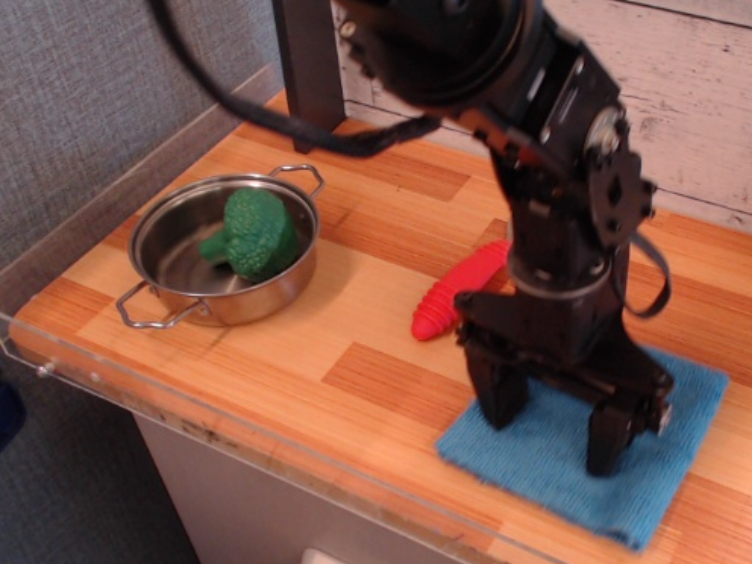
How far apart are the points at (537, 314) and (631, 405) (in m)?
0.06
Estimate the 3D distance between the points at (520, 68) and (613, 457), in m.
0.21
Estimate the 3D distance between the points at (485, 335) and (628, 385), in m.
0.07
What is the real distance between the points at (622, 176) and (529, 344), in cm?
9.3
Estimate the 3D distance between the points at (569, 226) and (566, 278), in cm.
2.5
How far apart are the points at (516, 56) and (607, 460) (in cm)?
21.8
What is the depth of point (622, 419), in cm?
37.5
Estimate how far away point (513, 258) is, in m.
0.36
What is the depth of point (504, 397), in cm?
43.3
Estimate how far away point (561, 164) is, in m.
0.29
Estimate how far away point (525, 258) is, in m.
0.35
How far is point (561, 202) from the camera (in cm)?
32.5
